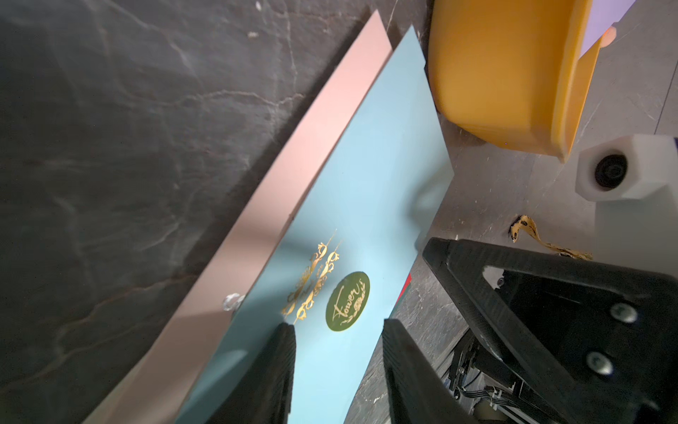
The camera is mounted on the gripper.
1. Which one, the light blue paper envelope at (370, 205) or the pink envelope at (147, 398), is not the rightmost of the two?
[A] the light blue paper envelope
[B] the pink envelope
[B] the pink envelope
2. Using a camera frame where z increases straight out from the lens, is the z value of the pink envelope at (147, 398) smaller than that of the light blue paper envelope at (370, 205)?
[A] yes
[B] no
[A] yes
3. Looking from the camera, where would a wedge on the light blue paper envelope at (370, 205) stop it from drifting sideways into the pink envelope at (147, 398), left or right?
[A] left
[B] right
[A] left
